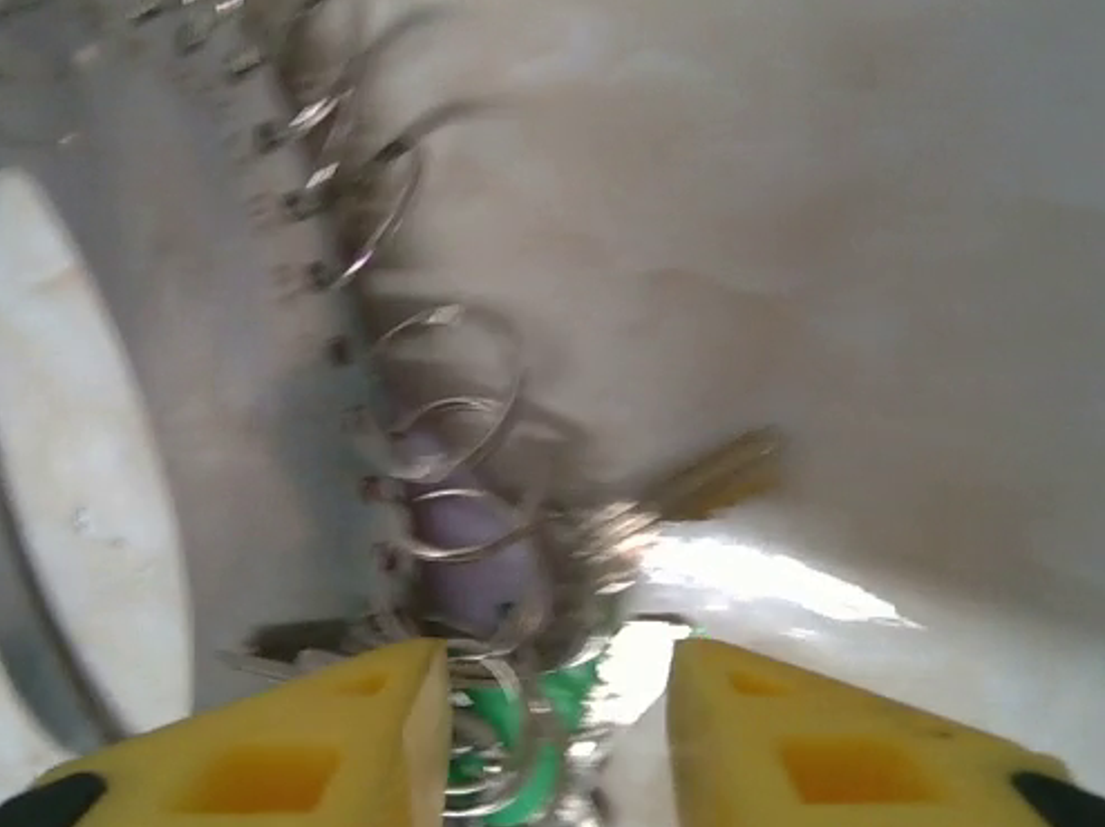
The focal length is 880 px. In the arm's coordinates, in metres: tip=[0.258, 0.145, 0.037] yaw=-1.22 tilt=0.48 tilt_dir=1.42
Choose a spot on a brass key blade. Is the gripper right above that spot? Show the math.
Brass key blade: pixel (723, 468)
Spot straight below the gripper: (646, 567)
Error right in the picture ≈ 0.010 m
Error up in the picture ≈ 0.016 m
Picture right, in the arm's axes = (cos(yaw), sin(yaw)) = (cos(-1.22), sin(-1.22)) = (0.344, -0.939)
Picture up, in the arm's axes = (-sin(yaw), cos(yaw)) = (0.939, 0.344)
Move = error right × picture right + error up × picture up = 0.010 × (0.344, -0.939) + 0.016 × (0.939, 0.344) = (0.018, -0.004) m
Goal = tip + move = (0.258, 0.145) + (0.018, -0.004) = (0.276, 0.141) m
Distance to move = √(0.018² + (-0.004)²) = 0.018 m
Lined up (within 0.02 m)? 0.018 < 0.02, so yes
